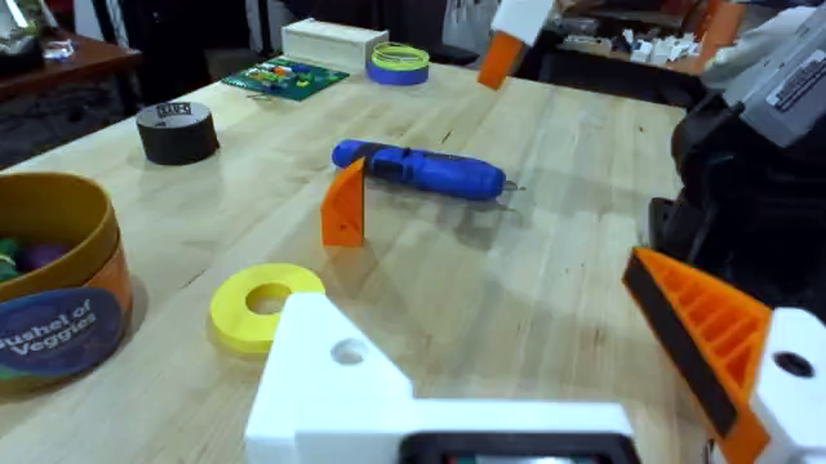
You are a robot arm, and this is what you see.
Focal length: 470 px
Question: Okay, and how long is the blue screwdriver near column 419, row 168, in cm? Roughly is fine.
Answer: 21 cm

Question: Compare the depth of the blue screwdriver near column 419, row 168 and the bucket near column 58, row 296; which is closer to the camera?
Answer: the bucket

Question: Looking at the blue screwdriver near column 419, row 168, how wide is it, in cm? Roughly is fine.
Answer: 4 cm

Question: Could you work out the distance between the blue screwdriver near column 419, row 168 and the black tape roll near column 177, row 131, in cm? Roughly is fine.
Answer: 29 cm

